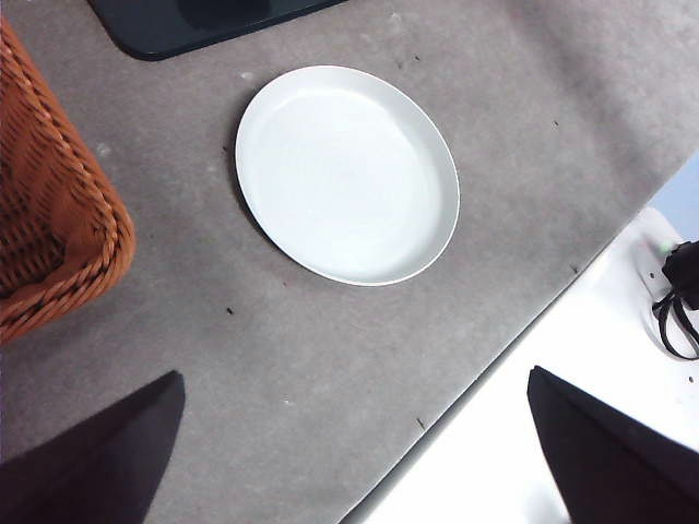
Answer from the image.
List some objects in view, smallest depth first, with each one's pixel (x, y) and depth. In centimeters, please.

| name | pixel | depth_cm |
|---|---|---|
| brown wicker basket | [67, 236] | 28.9 |
| white plate | [338, 166] | 39.8 |

